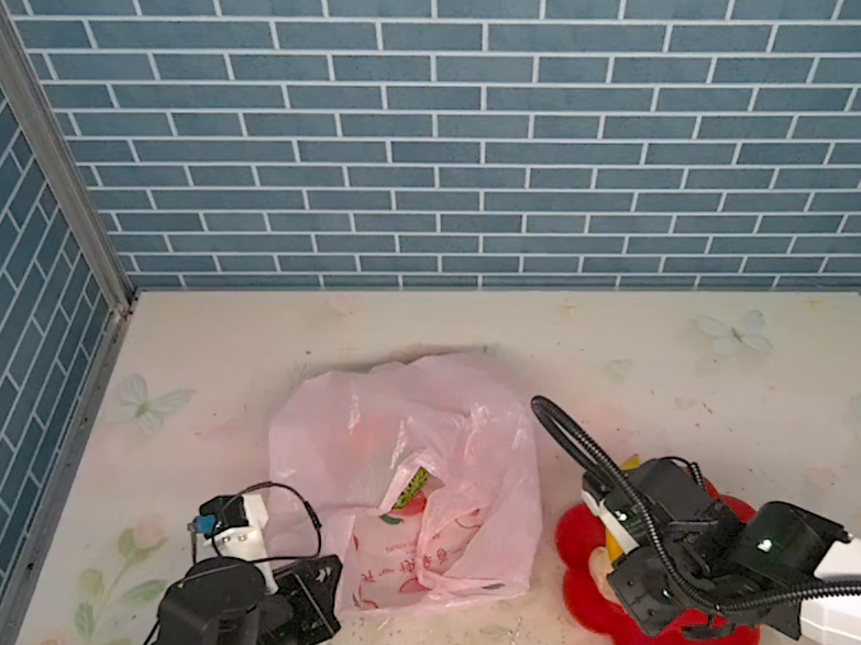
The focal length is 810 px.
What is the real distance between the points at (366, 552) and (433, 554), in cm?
7.9
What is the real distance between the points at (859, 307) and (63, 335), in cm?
115.9
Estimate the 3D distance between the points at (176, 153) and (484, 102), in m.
0.417
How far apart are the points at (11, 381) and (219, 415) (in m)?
0.249
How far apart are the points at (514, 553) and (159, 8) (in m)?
0.739
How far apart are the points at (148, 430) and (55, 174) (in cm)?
36.1
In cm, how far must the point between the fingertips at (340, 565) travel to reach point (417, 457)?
14.4
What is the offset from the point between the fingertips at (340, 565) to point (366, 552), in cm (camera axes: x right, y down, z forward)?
0.0, 2.9, 18.1
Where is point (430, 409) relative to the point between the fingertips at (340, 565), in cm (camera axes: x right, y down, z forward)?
7.9, -14.2, 11.7
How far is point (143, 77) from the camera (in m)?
0.996
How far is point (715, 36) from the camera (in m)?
0.955
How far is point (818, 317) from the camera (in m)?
1.227
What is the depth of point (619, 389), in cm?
112.4
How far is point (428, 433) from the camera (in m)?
0.868
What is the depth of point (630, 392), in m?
1.122
